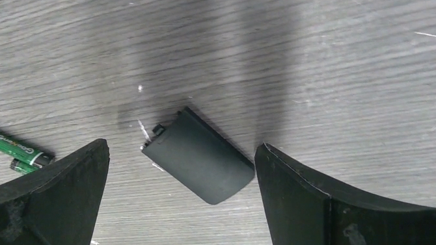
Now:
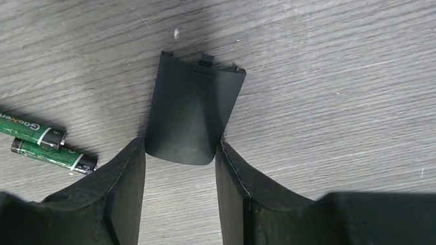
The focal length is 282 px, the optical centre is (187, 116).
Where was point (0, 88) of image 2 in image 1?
[6, 117]
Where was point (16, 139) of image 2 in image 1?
[15, 159]
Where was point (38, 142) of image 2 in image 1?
[31, 163]
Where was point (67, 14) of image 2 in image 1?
[58, 68]
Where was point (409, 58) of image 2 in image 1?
[342, 123]
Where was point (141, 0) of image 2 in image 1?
[113, 61]
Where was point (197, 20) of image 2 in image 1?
[157, 79]
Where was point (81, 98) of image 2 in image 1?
[67, 131]
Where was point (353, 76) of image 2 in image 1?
[293, 134]
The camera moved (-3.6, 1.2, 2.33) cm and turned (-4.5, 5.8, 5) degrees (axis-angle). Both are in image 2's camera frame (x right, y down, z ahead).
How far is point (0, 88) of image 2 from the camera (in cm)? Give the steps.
In image 1: (6, 117)
Lens distortion: small
With the camera's turn undone = (6, 117) rotated by (4.5, -5.8, -5) degrees = (-38, 112)
Parallax in x = -38 - 0 = -38 px
Pixels from centre = -38 - 187 = -225 px
Depth = (focal length * move right - pixels from centre * move ahead) / parallax = (282 * (-3.6) - (-225) * 2.33) / (-38) = (-1015.2 - (-524.25)) / (-38) = -490.95 / (-38) = 12.9 cm
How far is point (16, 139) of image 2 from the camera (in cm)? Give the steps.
In image 1: (15, 159)
Lens distortion: small
With the camera's turn undone = (15, 159) rotated by (4.5, -5.8, -5) degrees = (-21, 156)
Parallax in x = -21 - 16 = -37 px
Pixels from centre = -21 - 187 = -208 px
Depth = (focal length * move right - pixels from centre * move ahead) / parallax = (282 * (-3.6) - (-208) * 2.33) / (-37) = (-1015.2 - (-484.64)) / (-37) = -530.56 / (-37) = 14.3 cm
